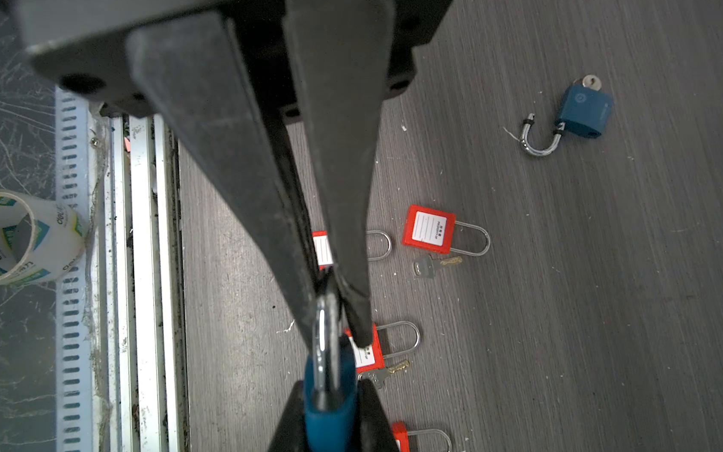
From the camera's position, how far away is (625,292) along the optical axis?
31.9 centimetres

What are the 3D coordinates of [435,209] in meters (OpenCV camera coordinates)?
(0.078, -0.017, 0.319)

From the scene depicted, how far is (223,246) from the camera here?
303 millimetres

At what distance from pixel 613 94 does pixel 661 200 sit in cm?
11.7

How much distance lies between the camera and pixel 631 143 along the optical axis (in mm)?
339

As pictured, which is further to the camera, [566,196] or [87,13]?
[566,196]

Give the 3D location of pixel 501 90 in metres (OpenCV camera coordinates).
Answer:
(0.155, -0.142, 0.340)

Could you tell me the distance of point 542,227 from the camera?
1.059ft

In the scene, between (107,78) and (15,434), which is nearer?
(107,78)

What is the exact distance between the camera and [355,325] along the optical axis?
76 mm

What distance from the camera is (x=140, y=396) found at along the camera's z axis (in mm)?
277

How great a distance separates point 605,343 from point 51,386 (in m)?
0.573

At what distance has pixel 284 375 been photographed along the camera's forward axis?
29.0cm

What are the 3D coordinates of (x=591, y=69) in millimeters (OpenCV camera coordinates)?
(253, -163, 348)

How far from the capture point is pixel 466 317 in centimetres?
30.6

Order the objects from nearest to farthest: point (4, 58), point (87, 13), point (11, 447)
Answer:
point (87, 13) < point (11, 447) < point (4, 58)

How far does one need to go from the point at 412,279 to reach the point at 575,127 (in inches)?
9.05

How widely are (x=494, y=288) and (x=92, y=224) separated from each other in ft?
1.439

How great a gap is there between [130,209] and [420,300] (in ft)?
1.108

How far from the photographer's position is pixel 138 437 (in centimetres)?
27.7

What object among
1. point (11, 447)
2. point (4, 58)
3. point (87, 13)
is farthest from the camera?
point (4, 58)

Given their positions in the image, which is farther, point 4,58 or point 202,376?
point 4,58

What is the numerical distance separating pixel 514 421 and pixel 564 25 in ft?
1.332
